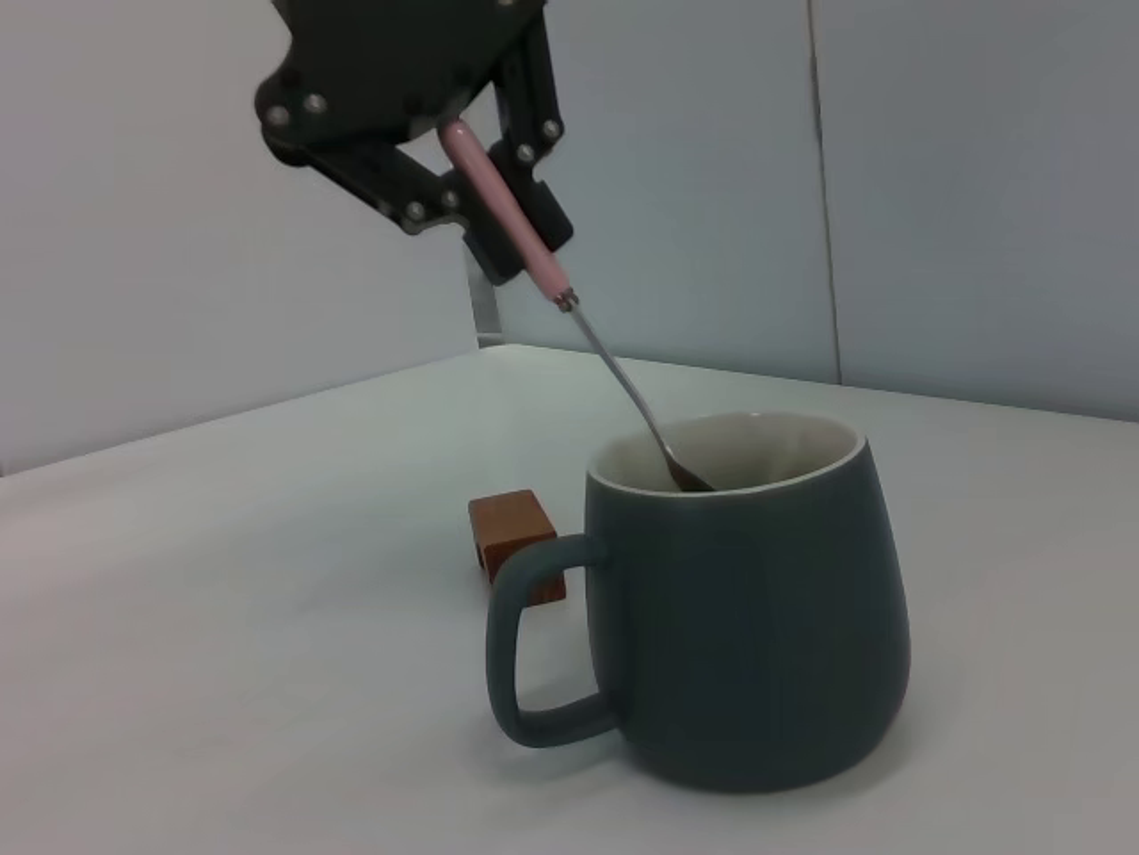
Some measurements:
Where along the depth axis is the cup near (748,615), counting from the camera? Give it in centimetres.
27.5 cm
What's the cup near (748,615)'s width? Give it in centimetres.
11.4 cm
